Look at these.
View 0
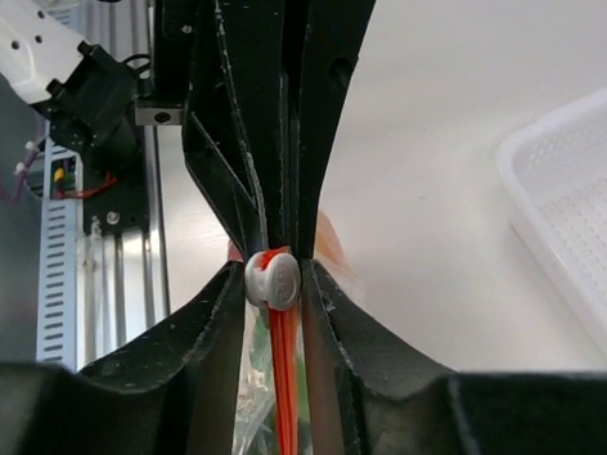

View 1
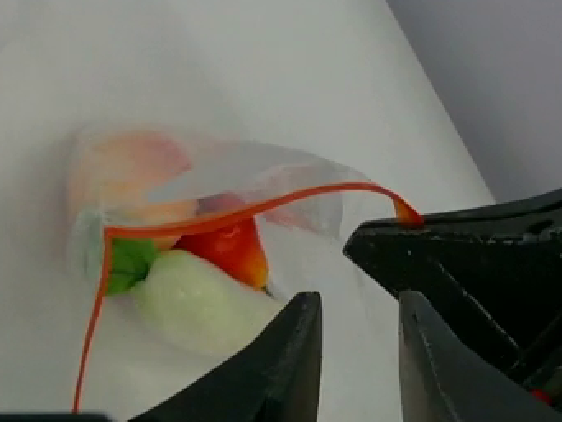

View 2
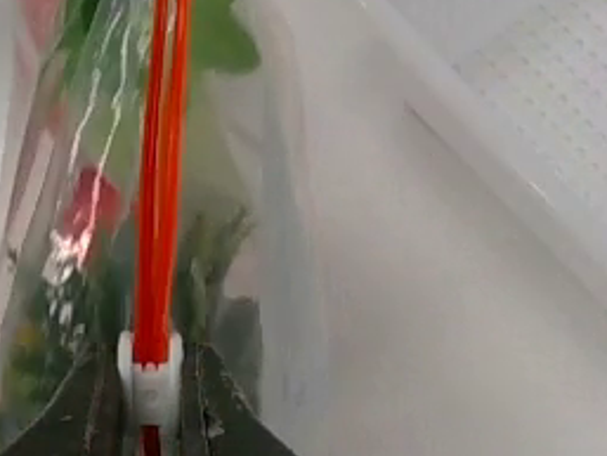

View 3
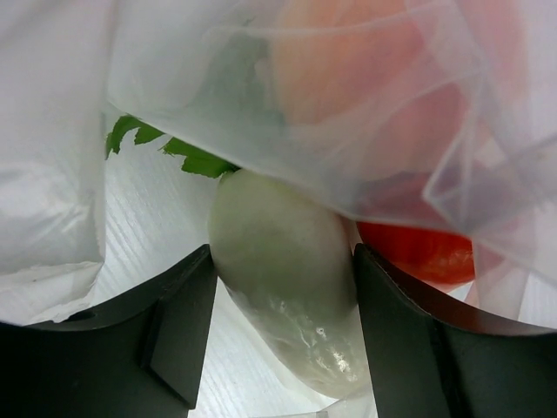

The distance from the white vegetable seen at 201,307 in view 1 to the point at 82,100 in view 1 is 0.182 metres.
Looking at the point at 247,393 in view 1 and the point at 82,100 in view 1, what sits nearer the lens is the point at 247,393 in view 1.
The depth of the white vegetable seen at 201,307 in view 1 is 0.376 metres.
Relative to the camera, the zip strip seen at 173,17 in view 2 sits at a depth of 0.136 metres.
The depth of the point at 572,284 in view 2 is 0.481 metres.
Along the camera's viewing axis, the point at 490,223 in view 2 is 0.490 metres out.
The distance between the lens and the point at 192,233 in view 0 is 0.530 metres.
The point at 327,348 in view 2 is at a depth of 0.452 metres.
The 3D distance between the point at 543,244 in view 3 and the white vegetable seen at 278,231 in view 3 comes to 0.165 metres.
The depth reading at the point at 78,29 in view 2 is 0.157 metres.
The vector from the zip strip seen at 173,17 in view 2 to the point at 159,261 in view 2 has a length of 0.036 metres.
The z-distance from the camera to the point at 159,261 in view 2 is 0.133 metres.
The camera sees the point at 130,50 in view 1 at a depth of 0.494 metres.
